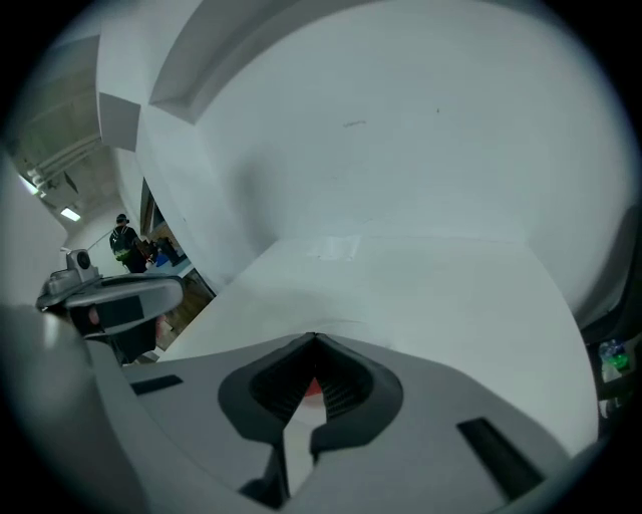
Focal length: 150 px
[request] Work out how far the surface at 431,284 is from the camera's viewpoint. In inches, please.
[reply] Approximately 9 inches.
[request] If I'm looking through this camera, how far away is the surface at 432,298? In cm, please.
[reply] Approximately 21 centimetres.
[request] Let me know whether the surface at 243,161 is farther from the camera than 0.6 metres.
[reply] No.
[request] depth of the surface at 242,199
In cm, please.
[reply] Approximately 53 centimetres.
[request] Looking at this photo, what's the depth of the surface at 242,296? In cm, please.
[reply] Approximately 34 centimetres.
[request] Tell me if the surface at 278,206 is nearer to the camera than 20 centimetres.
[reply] No.
